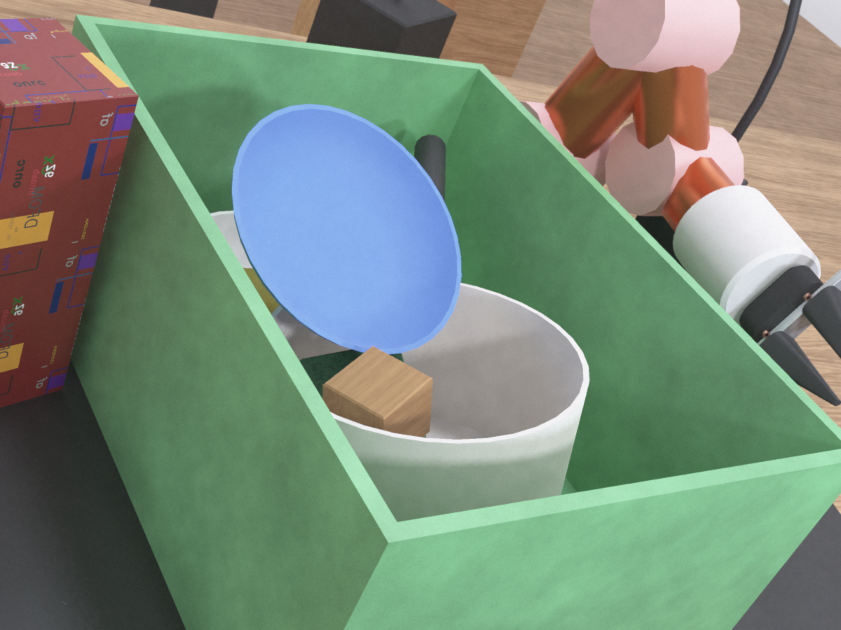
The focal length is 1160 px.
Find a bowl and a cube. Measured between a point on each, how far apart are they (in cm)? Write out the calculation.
Bowl: pixel (345, 229), depth ≈ 65.9 cm
Cube: pixel (381, 394), depth ≈ 56.0 cm
Difference in the image plane ≈ 9.0 cm
Depth difference = 65.9 − 56.0 = 9.9 cm
Distance = √(difference in the image plane² + depth difference²) = √(9.0² + 9.9²) = 13.4 cm
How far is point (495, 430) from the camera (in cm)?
69.5
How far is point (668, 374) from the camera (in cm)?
69.6
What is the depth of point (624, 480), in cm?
72.9
